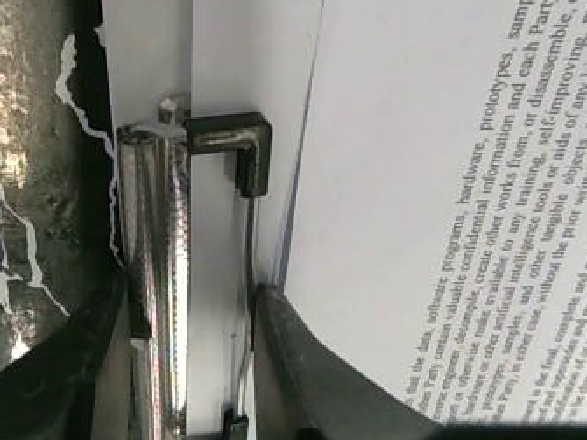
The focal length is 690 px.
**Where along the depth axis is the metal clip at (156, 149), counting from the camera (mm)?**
around 124 millimetres

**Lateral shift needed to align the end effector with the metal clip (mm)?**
left: 7 millimetres

